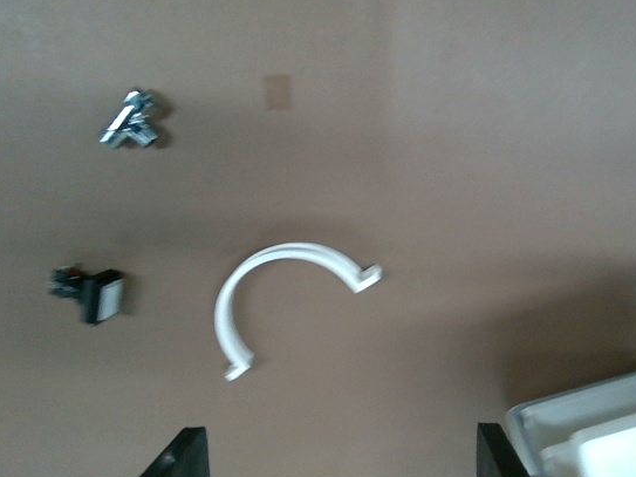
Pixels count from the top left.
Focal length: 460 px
gripper to the white curved clip move?? left right up down fwd back
A) 1.1in to the right, 1.4in up, 11.6in forward
B) 1.1in to the left, 1.4in up, 11.6in forward
C) 1.1in to the right, 1.4in down, 11.6in forward
D) 1.1in to the left, 1.4in down, 11.6in forward
Answer: B)
